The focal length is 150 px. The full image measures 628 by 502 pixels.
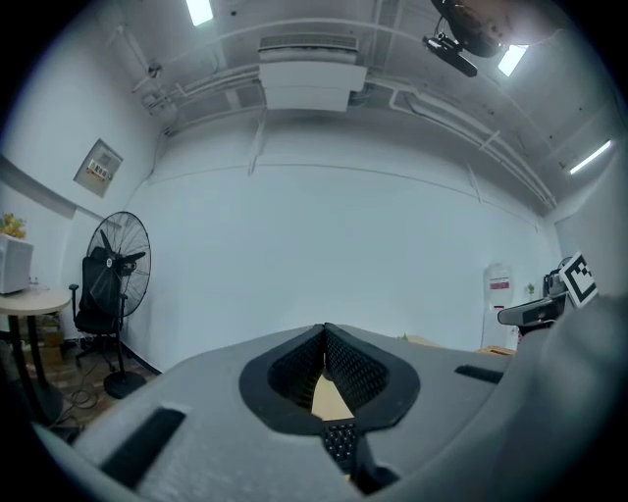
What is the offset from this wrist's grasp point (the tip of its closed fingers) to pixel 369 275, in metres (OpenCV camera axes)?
(0.357, 0.116, 0.883)

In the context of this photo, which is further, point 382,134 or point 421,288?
point 382,134

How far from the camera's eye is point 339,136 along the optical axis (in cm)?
130.0

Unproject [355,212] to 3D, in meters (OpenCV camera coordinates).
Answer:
(0.297, -0.298, 1.101)

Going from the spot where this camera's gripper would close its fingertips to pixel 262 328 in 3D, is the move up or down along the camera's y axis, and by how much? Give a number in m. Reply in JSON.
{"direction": "down", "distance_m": 0.470}

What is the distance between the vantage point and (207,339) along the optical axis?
0.851m

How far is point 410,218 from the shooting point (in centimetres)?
110.7

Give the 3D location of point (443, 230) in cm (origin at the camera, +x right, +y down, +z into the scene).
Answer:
(113.2, -18.0, 109.2)

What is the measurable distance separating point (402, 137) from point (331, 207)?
4.442ft

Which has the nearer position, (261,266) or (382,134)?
(261,266)

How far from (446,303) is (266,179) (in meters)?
1.830

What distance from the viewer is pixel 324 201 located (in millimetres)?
1115

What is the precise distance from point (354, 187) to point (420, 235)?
2.217 ft

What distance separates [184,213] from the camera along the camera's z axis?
107.5 cm

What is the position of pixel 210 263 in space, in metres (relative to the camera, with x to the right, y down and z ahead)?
(-0.810, 0.095, 0.984)

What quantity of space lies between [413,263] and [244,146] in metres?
1.898

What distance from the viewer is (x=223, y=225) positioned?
41.54 inches

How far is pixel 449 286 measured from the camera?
0.978m

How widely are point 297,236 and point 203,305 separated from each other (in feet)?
2.892

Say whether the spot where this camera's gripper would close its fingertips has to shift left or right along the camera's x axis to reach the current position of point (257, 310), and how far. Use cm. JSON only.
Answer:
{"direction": "left", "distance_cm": 40.8}

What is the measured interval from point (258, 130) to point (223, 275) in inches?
56.93

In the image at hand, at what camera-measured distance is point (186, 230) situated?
103.9cm

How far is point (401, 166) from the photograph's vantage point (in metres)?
1.235

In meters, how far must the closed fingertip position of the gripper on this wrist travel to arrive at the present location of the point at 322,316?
0.894
